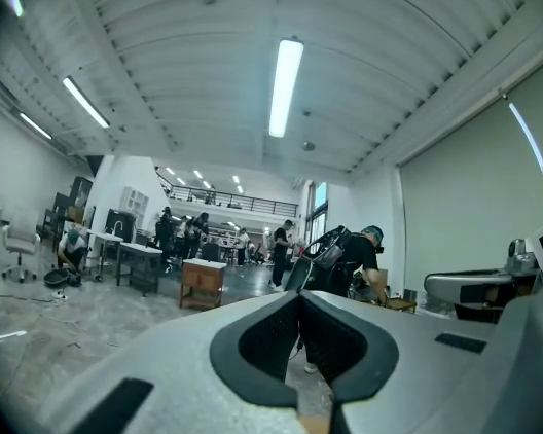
<question>need distance point (365, 218) to point (242, 296)
Answer in feet. Answer in a sentence.</question>
<answer>Between point (365, 218) and point (242, 296), the distance is 8.0 ft.</answer>
<question>Work out how far point (298, 144) is from point (375, 286). Answer in feet. Answer in a sentence.</question>
<answer>The actual distance between point (298, 144) and point (375, 286) is close to 7.4 ft.</answer>
<question>Based on this photo, what's the distance between point (243, 93) and point (397, 302) (feet)? Answer in a sentence.</question>
<answer>The direct distance between point (243, 93) and point (397, 302) works out to 9.6 ft.</answer>
<question>How far from the camera would you say point (195, 132) is (feet)? Answer in a sentence.</question>
<answer>The estimated depth of point (195, 132) from the camera is 7.9 ft.</answer>
<question>Checking: how far is point (375, 286) from my camera right now (feet)? Answer in a sentence.</question>
<answer>Point (375, 286) appears at a camera distance of 3.1 ft.</answer>
<question>What's the distance from my viewpoint to point (243, 93) (feet)? Answer in a sentence.</question>
<answer>The camera is separated from point (243, 93) by 5.2 ft.</answer>
<question>Which one is deeper in the image, point (242, 296) or point (397, 302)? Answer in a sentence.</question>
<answer>Of point (397, 302) and point (242, 296), the one with the larger depth is point (242, 296).</answer>
<question>Along the viewing direction, how far away is point (365, 218) (feet)? Answer in a sentence.</question>
<answer>From the lens, point (365, 218) is about 7.5 ft away.</answer>
